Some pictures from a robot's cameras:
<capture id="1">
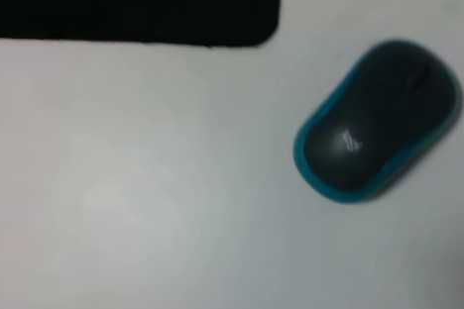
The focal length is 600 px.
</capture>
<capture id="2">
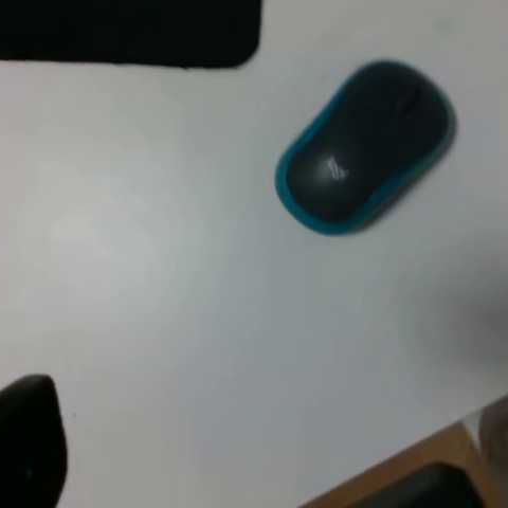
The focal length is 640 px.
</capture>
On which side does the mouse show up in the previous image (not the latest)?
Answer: right
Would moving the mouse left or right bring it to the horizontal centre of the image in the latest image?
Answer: left
